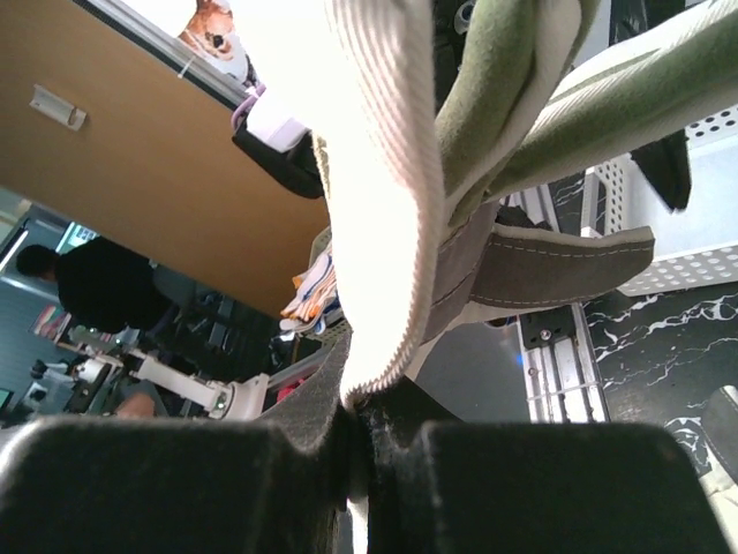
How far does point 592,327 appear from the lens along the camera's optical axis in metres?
0.55

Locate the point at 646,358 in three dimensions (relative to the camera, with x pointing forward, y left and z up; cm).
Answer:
(48.7, -30.0, -8.3)

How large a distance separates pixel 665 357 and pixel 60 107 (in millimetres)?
1176

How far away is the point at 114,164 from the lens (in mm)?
1063

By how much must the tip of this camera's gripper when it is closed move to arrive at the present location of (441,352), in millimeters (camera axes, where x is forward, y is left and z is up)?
(587, -118, -95)

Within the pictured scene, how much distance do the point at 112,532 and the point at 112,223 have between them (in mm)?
1365

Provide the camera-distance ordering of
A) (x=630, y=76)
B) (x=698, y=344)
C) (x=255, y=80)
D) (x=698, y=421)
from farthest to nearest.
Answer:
(x=255, y=80), (x=698, y=344), (x=698, y=421), (x=630, y=76)

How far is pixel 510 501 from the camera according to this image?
3.0 centimetres

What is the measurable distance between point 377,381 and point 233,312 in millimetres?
3205

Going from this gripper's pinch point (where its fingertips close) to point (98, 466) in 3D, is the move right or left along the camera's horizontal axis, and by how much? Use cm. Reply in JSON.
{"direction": "left", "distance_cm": 1.6}

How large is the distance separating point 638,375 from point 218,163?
0.94 metres

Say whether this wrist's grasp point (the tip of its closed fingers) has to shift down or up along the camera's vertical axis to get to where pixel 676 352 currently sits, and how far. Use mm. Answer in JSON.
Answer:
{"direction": "down", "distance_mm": 54}

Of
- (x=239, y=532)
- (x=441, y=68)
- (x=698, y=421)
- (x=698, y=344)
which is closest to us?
(x=239, y=532)

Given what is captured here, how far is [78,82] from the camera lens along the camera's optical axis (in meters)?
0.91

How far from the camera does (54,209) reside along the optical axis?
1.17 m

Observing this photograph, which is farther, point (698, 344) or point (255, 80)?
point (255, 80)

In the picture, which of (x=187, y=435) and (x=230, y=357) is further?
(x=230, y=357)

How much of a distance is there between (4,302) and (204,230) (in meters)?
2.88

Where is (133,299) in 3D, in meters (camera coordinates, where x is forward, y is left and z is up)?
(2.656, 1.398, -0.103)

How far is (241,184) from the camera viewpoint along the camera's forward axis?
1.10 meters

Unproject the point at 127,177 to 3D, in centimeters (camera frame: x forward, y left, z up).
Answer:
(108.8, 58.8, 25.4)

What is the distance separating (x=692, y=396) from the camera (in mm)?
438

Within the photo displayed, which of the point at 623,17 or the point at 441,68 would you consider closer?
the point at 623,17

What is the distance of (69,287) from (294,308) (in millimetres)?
2300

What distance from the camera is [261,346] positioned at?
10.193 ft

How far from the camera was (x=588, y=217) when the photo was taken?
53.0 cm

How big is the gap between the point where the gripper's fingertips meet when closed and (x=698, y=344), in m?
0.46
